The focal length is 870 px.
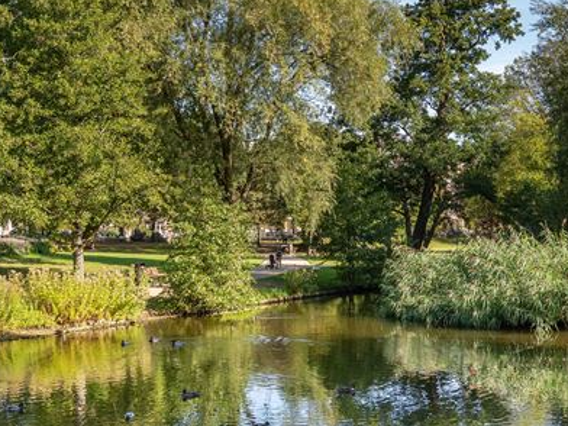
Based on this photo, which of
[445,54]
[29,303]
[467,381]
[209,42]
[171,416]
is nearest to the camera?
[171,416]

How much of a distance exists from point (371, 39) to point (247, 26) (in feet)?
15.9

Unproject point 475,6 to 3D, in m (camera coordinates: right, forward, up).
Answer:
(9.74, 43.71, 10.47)

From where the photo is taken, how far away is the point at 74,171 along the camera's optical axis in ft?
84.6

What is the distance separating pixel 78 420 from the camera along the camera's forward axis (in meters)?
14.2

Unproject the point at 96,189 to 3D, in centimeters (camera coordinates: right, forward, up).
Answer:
(-561, 2621, 71)

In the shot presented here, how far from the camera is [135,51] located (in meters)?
28.3

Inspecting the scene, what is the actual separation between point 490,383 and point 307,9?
16.8m

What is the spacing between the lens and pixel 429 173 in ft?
143

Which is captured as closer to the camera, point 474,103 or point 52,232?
point 52,232

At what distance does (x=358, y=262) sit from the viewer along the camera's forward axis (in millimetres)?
38119

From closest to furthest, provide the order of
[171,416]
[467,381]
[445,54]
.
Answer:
1. [171,416]
2. [467,381]
3. [445,54]

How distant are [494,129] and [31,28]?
26342 millimetres

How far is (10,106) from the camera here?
23610 millimetres

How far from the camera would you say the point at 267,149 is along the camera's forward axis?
1253 inches

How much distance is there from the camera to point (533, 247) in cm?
2669

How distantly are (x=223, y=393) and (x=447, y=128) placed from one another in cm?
2929

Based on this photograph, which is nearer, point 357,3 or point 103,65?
point 103,65

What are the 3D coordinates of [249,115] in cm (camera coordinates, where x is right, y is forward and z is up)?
(-121, 3124, 351)

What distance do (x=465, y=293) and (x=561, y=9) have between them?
1705 cm

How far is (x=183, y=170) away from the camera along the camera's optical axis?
31.6 metres

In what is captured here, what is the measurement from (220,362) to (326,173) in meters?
13.0

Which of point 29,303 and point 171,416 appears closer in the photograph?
point 171,416
